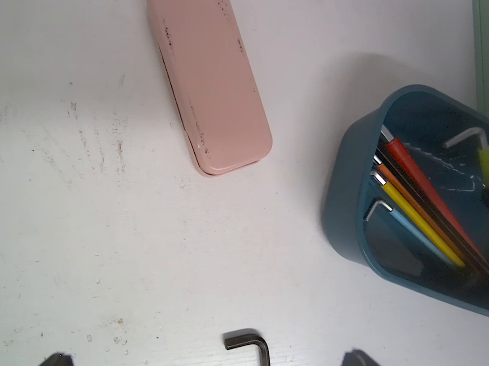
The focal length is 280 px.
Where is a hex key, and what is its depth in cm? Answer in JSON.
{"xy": [249, 338], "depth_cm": 26.7}
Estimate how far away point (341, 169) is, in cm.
26.7
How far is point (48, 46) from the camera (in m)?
0.238
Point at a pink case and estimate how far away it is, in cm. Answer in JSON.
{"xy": [193, 22], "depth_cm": 23.8}
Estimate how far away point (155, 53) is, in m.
0.258
